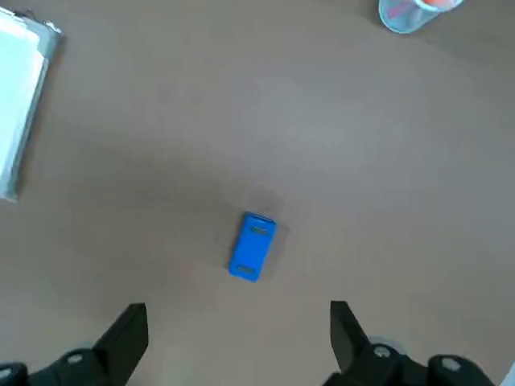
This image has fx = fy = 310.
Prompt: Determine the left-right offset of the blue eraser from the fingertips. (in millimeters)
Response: right: 7 mm

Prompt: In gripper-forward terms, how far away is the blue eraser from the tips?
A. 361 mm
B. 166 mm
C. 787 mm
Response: A.

